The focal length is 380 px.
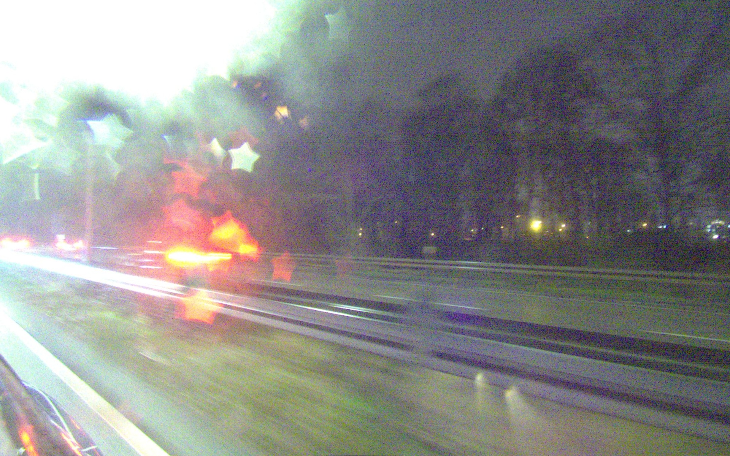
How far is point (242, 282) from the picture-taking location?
12.4m

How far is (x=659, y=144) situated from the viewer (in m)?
25.6

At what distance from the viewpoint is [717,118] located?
23.9 metres

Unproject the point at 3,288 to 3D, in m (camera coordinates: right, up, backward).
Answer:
(-9.90, -1.67, -10.57)

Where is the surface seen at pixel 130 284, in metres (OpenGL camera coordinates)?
(-4.21, -1.04, -6.97)

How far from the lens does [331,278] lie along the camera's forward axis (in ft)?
49.6

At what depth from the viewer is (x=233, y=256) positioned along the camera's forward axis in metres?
11.7

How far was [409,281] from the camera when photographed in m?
14.1

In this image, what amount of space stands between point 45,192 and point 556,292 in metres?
98.4

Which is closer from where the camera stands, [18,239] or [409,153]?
[409,153]

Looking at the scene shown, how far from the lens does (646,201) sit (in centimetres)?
2437

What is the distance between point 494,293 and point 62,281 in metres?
12.1

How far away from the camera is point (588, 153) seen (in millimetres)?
42704

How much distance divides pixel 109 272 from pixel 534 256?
119ft

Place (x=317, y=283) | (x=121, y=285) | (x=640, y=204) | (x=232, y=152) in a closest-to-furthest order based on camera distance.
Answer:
(x=121, y=285) < (x=317, y=283) < (x=640, y=204) < (x=232, y=152)

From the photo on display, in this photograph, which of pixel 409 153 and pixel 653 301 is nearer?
pixel 653 301

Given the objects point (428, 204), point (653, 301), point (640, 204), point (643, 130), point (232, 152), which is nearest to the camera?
point (653, 301)

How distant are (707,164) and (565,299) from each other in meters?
17.8

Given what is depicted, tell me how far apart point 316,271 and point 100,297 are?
9971mm

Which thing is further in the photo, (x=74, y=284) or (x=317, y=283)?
(x=317, y=283)

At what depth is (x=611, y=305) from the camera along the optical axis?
900cm

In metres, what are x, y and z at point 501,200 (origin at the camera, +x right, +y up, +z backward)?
(16.37, 2.96, -43.74)

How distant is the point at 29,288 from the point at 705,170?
3448 centimetres
